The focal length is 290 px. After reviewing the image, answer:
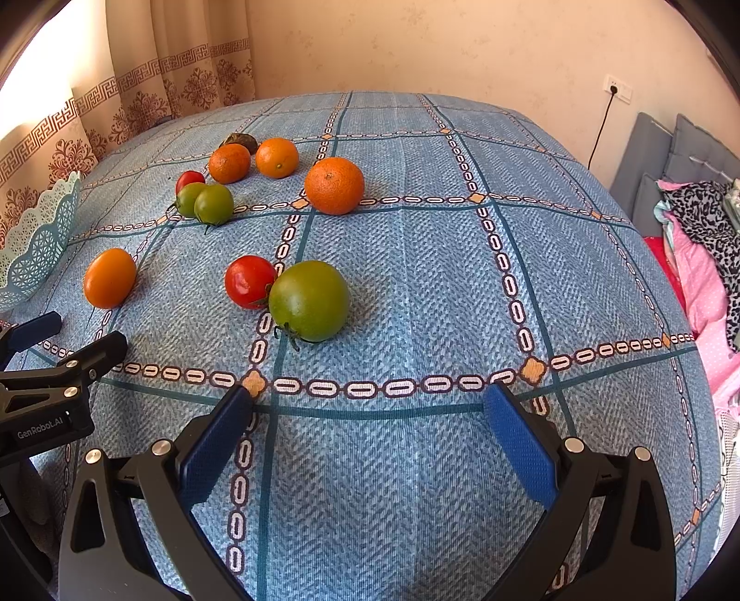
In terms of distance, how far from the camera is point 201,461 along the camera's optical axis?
64 mm

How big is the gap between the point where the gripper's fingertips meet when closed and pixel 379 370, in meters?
0.015

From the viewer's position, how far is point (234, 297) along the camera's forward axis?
12.7cm

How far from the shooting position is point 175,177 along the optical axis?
23.5 centimetres

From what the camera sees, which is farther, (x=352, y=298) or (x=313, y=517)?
(x=352, y=298)

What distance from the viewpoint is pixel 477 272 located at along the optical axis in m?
0.147

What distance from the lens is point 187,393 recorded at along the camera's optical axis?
0.359 feet

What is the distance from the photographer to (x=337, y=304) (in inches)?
4.38

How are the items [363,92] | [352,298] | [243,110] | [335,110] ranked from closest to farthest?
[352,298], [335,110], [243,110], [363,92]

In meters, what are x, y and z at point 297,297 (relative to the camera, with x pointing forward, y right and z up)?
(0.107, -0.027, 0.003)

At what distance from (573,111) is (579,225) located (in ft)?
3.891

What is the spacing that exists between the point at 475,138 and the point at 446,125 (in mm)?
40

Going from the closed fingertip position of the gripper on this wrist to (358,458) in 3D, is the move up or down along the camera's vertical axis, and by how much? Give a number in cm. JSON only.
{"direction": "down", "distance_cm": 2.2}

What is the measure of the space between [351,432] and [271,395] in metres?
0.037

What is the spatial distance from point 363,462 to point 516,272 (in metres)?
0.123

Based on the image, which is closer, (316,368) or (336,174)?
(316,368)

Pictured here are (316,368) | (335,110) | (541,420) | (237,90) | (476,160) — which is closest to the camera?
(541,420)

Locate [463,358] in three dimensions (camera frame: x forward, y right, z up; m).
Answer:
(0.119, 0.042, -0.023)

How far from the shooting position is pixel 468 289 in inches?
5.54

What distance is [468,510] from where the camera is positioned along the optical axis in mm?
82

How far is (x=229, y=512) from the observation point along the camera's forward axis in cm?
8.1

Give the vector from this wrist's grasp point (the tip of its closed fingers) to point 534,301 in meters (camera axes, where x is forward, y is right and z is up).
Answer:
(0.002, 0.087, 0.039)

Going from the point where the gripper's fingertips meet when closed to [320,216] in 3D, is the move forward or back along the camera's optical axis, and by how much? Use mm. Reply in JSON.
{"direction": "forward", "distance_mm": 51}

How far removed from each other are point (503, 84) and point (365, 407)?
1.220 meters

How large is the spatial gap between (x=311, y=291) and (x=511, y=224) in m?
0.136

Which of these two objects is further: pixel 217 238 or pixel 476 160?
pixel 476 160

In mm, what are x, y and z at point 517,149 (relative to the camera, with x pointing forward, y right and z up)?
(248, 165, 172)
